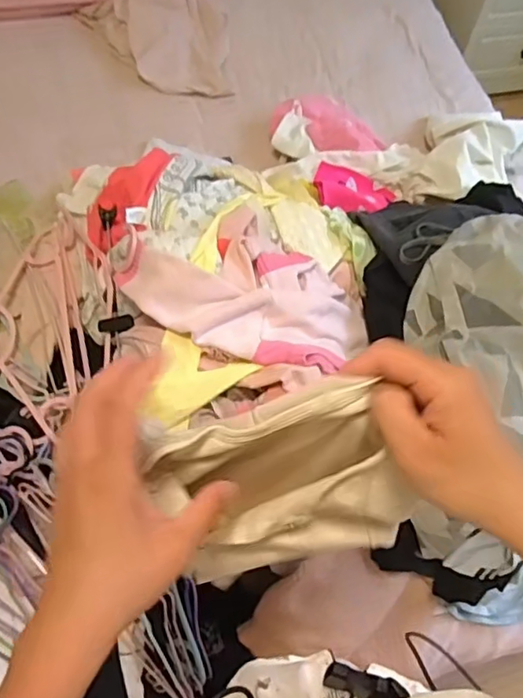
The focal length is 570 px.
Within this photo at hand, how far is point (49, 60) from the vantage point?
4.702 ft

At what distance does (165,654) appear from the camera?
785 mm

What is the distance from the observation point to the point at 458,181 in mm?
1113

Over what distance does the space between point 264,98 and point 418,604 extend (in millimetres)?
1123

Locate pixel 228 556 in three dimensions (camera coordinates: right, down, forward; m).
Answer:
(-0.025, 0.159, 0.428)

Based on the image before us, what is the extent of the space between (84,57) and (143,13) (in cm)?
17.1

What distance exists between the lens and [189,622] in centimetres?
78.2

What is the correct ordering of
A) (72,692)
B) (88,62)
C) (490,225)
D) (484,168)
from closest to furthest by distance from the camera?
(72,692) → (490,225) → (484,168) → (88,62)

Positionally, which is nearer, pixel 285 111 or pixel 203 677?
pixel 203 677

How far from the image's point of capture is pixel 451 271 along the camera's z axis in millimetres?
829

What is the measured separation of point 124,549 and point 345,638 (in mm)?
600

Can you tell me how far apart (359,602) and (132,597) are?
1.905 feet

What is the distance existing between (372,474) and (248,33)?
1414mm

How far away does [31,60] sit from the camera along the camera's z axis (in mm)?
1432

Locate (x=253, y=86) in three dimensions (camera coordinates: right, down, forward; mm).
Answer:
(-16, -604, 1388)

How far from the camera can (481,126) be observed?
121.7 cm

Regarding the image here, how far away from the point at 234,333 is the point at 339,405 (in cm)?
43.7

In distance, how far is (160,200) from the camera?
2.781 ft

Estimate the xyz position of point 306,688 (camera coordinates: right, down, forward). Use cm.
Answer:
(3.5, 26.5, 42.8)

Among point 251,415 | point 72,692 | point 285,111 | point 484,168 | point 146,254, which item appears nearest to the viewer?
point 72,692

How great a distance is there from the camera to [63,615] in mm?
297

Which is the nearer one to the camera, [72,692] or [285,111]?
[72,692]
